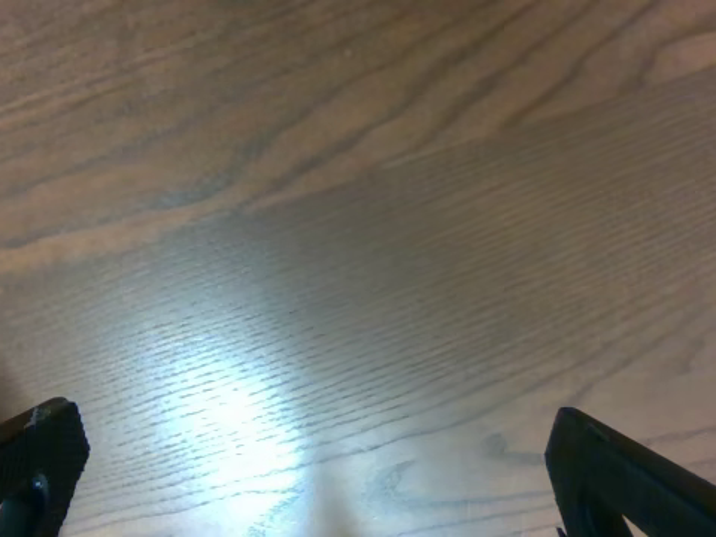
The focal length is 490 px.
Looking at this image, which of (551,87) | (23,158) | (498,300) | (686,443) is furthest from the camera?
(686,443)

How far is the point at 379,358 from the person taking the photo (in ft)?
0.95

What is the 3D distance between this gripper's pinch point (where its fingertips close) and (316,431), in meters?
0.21

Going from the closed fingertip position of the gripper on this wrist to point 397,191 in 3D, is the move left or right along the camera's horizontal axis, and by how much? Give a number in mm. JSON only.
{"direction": "right", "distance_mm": 30}

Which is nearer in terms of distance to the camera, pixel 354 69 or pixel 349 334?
pixel 354 69

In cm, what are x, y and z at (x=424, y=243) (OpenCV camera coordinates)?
(3.6, -1.4, 27.4)

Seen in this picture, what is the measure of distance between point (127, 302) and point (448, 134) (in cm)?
19.5

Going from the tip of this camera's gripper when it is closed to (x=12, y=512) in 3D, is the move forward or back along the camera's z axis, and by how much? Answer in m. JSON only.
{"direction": "back", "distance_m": 0.018}

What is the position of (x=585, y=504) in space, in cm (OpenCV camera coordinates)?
(3.9, 4.1, 8.7)

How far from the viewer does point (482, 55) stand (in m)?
0.25

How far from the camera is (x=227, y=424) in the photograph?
0.28 meters

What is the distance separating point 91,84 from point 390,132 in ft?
0.49

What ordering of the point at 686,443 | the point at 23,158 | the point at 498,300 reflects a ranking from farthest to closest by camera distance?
the point at 686,443
the point at 498,300
the point at 23,158

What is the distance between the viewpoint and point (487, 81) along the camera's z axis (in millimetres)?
256

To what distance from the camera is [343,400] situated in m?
0.29

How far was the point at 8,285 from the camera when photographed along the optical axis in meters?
0.24

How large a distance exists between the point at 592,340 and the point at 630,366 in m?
0.03

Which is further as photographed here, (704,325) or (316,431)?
(704,325)

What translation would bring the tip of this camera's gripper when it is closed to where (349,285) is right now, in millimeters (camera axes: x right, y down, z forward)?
(5, -25, 179)

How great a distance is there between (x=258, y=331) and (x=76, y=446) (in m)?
0.18

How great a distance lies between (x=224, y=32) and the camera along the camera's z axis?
228mm

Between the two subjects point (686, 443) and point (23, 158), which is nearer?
point (23, 158)

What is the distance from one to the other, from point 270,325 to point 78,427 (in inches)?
7.13

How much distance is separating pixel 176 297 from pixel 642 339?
280 millimetres

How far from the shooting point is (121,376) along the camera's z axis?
0.870 ft

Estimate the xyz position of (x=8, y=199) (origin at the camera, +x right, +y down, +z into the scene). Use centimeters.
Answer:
(-18.0, -3.6, 23.0)

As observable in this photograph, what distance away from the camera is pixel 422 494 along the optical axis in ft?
1.05
